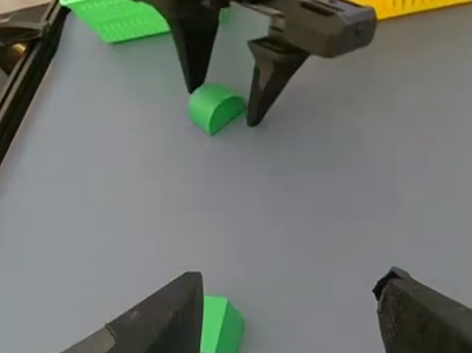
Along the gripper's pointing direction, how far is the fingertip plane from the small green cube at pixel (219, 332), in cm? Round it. about 9 cm
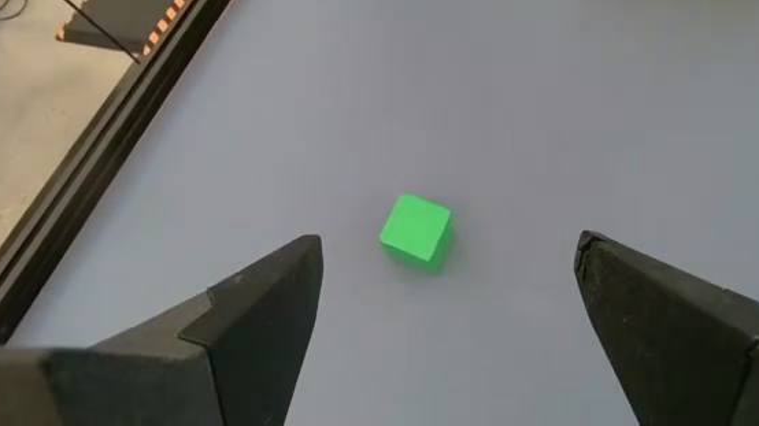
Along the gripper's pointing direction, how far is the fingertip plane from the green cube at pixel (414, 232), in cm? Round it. about 11 cm
